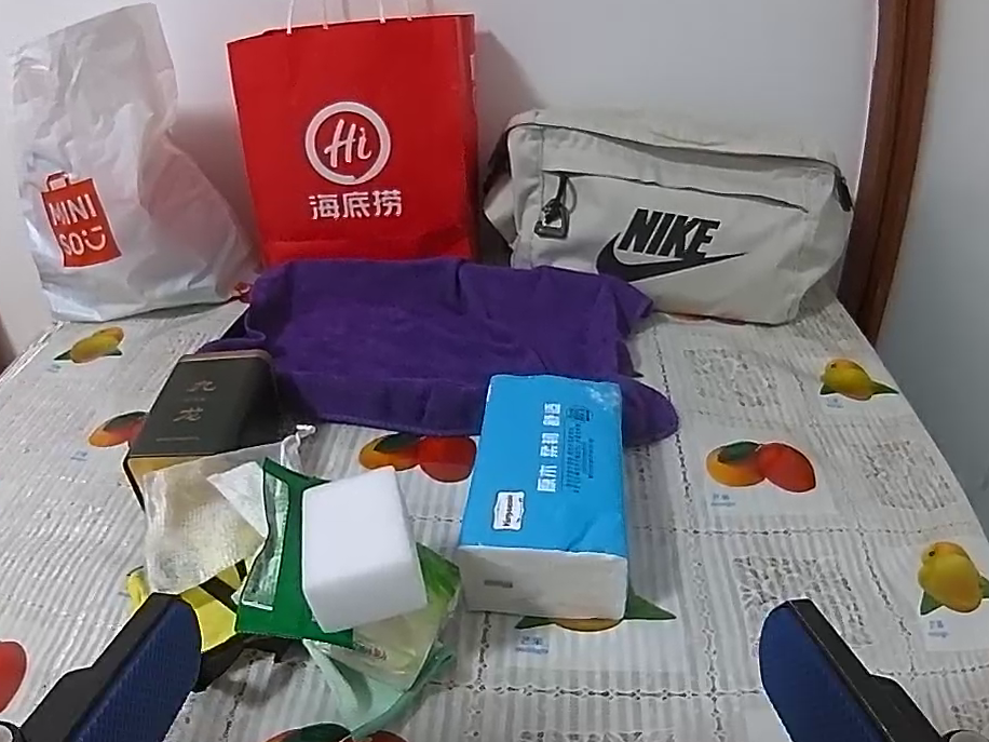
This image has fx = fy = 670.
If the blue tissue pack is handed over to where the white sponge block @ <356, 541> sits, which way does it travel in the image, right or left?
Left

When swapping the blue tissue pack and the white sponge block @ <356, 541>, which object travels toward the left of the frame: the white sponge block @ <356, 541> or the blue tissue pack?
The blue tissue pack

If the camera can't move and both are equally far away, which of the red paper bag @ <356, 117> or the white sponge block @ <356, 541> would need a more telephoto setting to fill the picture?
The white sponge block

